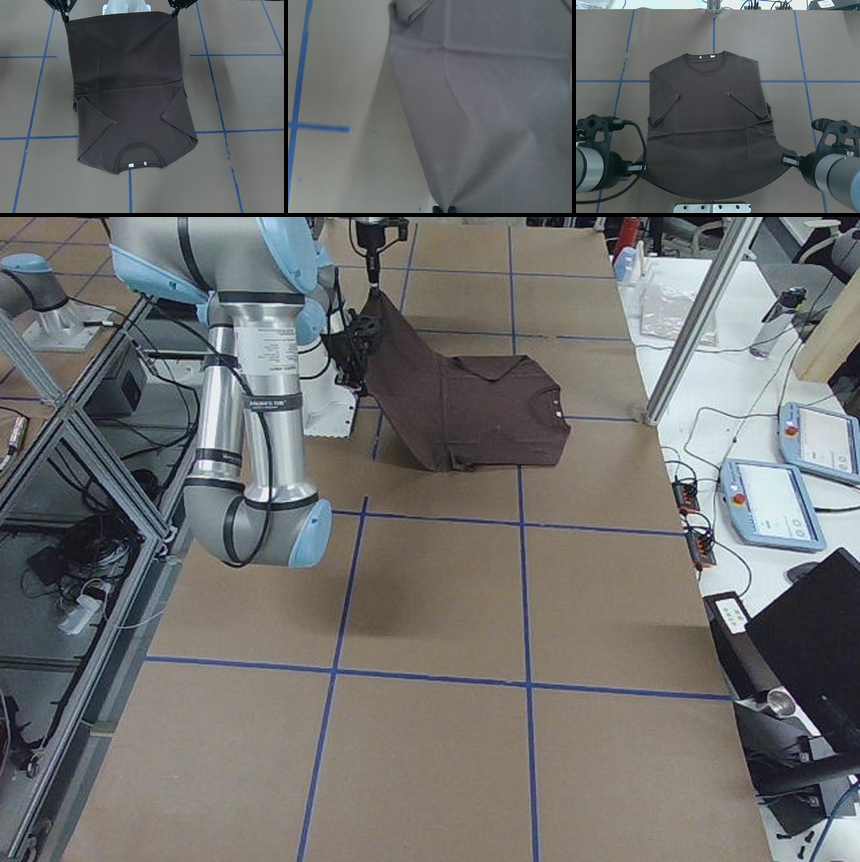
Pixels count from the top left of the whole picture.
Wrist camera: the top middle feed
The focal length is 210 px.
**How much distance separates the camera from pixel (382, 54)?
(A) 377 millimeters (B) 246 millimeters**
A

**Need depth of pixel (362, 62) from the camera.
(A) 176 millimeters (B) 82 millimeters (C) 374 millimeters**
C

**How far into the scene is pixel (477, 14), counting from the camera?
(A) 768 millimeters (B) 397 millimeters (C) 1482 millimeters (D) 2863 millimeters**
B

